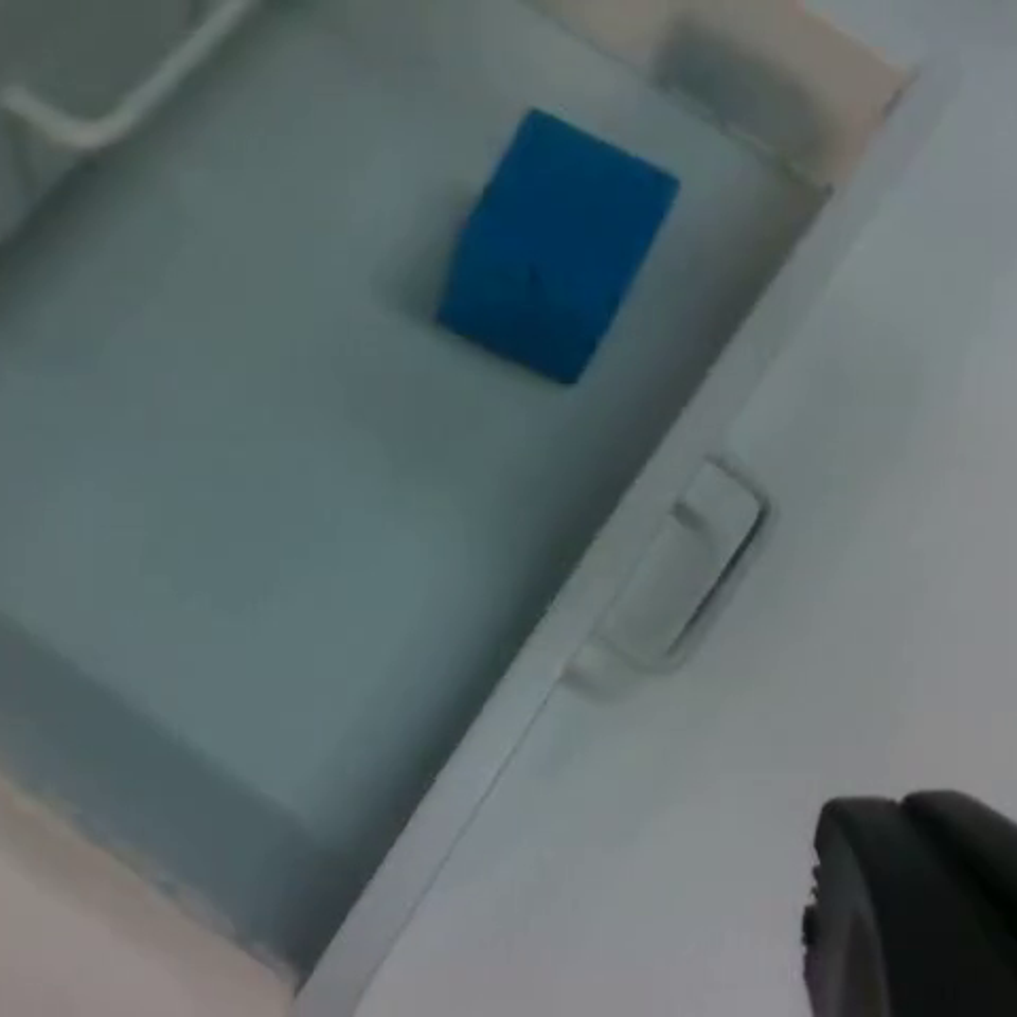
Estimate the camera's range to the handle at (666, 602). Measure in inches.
Roughly 15 inches

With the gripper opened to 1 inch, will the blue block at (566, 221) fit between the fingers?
No

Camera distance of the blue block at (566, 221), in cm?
Roughly 37 centimetres

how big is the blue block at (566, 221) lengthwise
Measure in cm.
Roughly 7 centimetres

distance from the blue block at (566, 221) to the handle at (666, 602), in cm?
Roughly 12 centimetres

